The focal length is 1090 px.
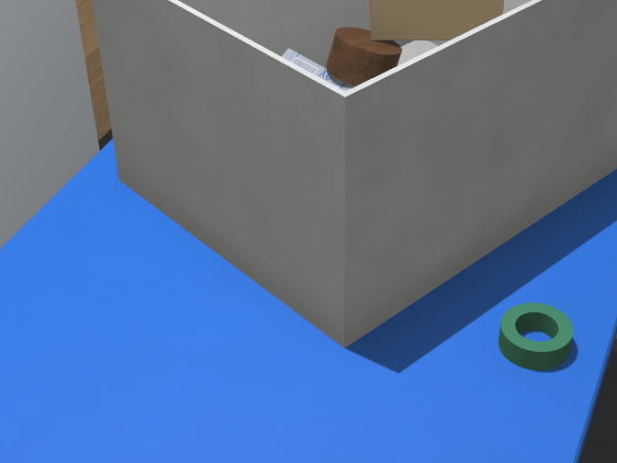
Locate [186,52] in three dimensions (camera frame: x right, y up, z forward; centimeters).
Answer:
(-9.1, 13.3, 81.4)

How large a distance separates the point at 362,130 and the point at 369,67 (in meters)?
0.198

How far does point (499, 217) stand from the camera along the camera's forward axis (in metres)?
0.895

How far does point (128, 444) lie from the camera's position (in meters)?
0.755

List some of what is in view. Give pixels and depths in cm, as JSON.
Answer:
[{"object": "cylinder", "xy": [360, 56], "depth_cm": 89.8}]

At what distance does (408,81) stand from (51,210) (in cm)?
38.9

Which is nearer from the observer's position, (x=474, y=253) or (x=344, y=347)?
(x=344, y=347)

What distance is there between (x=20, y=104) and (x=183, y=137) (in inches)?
22.16

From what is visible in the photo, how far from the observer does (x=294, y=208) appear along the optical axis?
793 millimetres

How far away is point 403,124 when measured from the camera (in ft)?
2.446

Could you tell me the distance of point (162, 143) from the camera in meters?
0.907

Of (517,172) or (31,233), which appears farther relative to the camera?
(31,233)

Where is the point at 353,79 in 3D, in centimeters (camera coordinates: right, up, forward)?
(3.8, 12.6, 90.8)

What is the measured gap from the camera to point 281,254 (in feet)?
2.745

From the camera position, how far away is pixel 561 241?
0.922 metres

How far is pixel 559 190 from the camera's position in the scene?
947mm

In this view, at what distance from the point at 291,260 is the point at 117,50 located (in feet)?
0.765

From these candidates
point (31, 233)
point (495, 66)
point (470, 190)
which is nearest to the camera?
point (495, 66)
